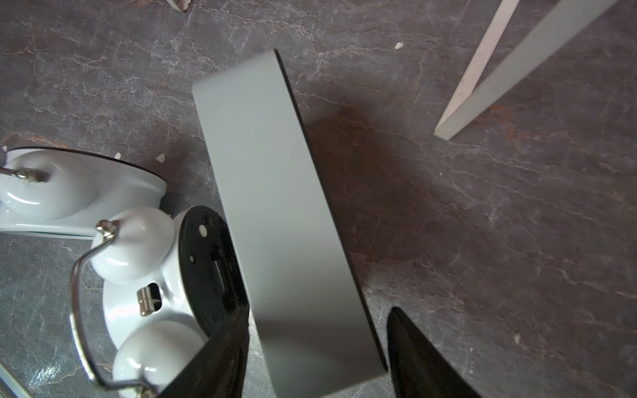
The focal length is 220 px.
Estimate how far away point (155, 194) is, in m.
0.175
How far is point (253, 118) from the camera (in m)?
0.096
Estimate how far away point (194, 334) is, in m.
0.107
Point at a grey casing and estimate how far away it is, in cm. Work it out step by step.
Location: (317, 335)
Edge pixels: (233, 245), (330, 211)
Apparent span = √((330 − 233)² + (245 − 211)²) = 103 px
Physical span ≈ 4.0 cm
Distance from the camera = focal length × physical span ÷ apparent span = 220 × 4.0 ÷ 103 = 8.5 cm
